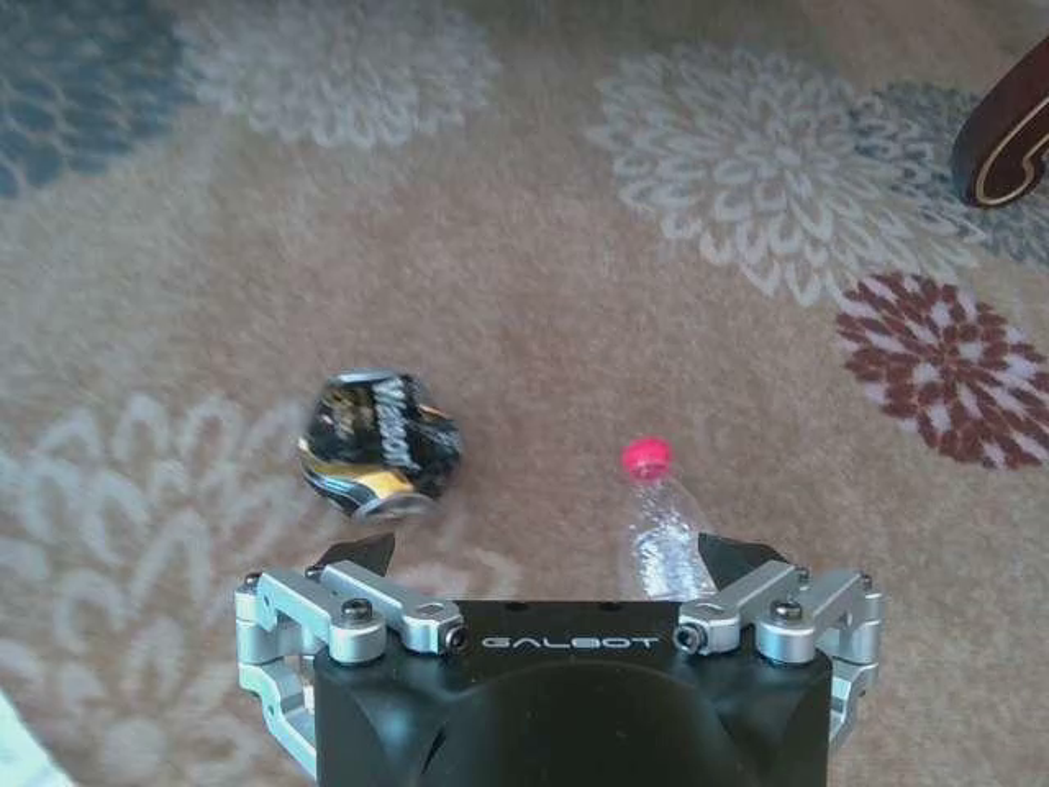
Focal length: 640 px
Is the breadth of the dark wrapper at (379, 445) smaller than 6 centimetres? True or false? false
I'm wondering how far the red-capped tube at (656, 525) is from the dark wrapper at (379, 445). 19 centimetres
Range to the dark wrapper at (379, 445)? 41 centimetres
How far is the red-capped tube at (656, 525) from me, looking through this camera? 43 centimetres
